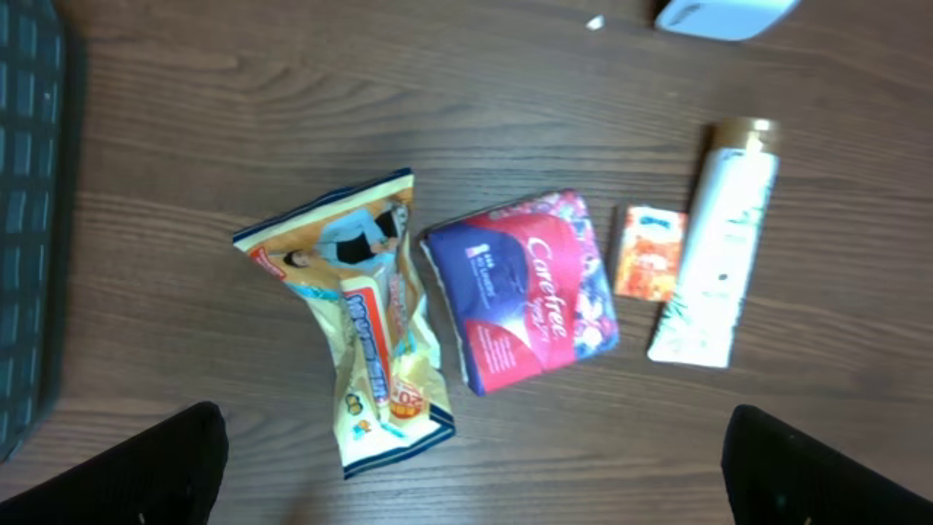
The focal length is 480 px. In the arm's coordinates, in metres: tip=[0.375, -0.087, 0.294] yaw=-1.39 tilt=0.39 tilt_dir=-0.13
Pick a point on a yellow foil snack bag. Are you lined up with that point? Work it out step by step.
Yellow foil snack bag: at (331, 247)
Spot straight below the gripper: (421, 271)
Offset right in the picture ≈ -0.063 m
Offset up in the picture ≈ 0.024 m
Picture right, in the arm's axes = (cos(yaw), sin(yaw)) = (cos(-1.39), sin(-1.39)) = (0.180, -0.984)
Picture up, in the arm's axes = (-sin(yaw), cos(yaw)) = (0.984, 0.180)
Move = offset right * picture right + offset up * picture up = -0.063 * (0.180, -0.984) + 0.024 * (0.984, 0.180) = (0.012, 0.066) m
New position = tip + move = (0.375, -0.087) + (0.012, 0.066) = (0.387, -0.021) m
Distance to move = sqrt(0.012^2 + 0.066^2) = 0.067 m
Lined up (within 0.02 m)? 0.067 >= 0.02, so no
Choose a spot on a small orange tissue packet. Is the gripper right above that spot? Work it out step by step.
Small orange tissue packet: at (652, 235)
Spot straight below the gripper: (421, 271)
Offset right in the picture ≈ 0.187 m
Offset up in the picture ≈ 0.033 m
Picture right, in the arm's axes = (cos(yaw), sin(yaw)) = (cos(-1.39), sin(-1.39)) = (0.180, -0.984)
Picture up, in the arm's axes = (-sin(yaw), cos(yaw)) = (0.984, 0.180)
Move = offset right * picture right + offset up * picture up = 0.187 * (0.180, -0.984) + 0.033 * (0.984, 0.180) = (0.066, -0.178) m
New position = tip + move = (0.375, -0.087) + (0.066, -0.178) = (0.441, -0.265) m
Distance to move = sqrt(0.066^2 + (-0.178)^2) = 0.190 m
Lined up (within 0.02 m)? 0.190 >= 0.02, so no
